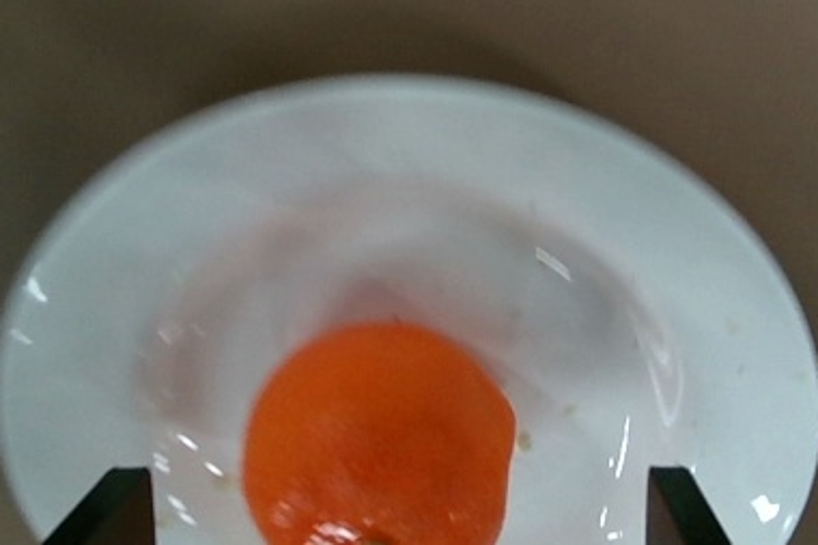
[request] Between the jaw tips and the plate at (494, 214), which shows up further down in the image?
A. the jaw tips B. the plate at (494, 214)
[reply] A
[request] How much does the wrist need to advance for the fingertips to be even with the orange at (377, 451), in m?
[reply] 0.022 metres
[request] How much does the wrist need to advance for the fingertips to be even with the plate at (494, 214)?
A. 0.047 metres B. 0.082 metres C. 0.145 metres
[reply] A
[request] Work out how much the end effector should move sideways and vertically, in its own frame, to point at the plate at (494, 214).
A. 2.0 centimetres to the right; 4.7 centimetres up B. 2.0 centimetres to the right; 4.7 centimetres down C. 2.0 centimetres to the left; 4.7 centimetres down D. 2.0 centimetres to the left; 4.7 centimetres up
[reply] A
